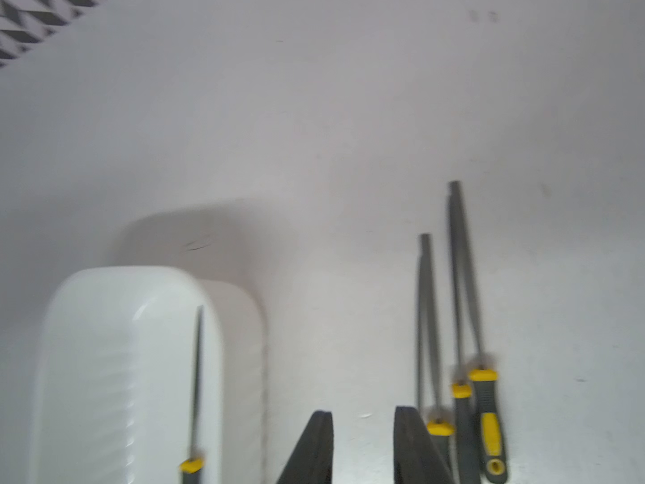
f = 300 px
the spot at pixel [411, 298] or the spot at pixel [85, 451] farther away: The spot at pixel [85, 451].
the spot at pixel [498, 453] camera depth: 17.4 centimetres.
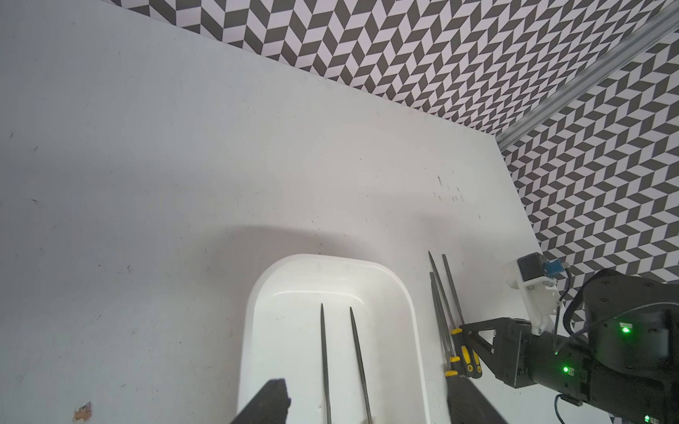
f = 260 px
the spot at pixel [544, 361] or the spot at pixel [458, 101] farther away: The spot at pixel [458, 101].
the spot at pixel [517, 196] camera depth: 70.6 centimetres.
